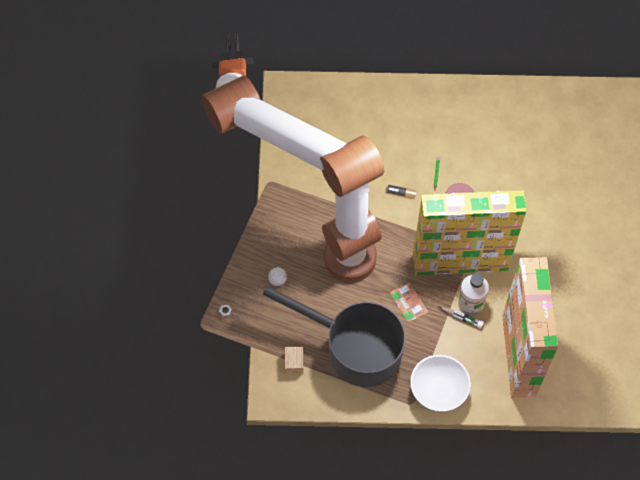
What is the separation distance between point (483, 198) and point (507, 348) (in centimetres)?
36.6

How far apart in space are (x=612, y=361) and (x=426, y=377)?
426mm

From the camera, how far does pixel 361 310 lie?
2.87 meters

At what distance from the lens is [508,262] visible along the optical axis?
9.637ft

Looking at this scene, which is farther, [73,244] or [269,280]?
[73,244]

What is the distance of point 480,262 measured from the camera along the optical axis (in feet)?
9.61

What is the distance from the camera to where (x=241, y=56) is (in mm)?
2885

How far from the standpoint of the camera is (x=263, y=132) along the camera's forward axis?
2.69 m

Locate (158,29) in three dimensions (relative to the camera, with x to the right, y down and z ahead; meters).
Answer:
(-0.529, -0.690, 4.151)

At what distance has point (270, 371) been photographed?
2.86m

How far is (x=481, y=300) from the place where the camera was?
9.387 ft

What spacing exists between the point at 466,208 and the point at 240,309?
58.7 centimetres

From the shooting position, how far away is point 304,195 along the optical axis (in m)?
3.07

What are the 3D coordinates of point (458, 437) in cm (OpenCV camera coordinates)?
(38.4, 54.8, 351.4)

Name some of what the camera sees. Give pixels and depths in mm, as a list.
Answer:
- ball (277, 276): 2924 mm
- marker (463, 317): 2905 mm

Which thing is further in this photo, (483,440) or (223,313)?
(483,440)

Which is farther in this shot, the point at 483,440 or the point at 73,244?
the point at 73,244

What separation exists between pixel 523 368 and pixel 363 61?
167.9 centimetres
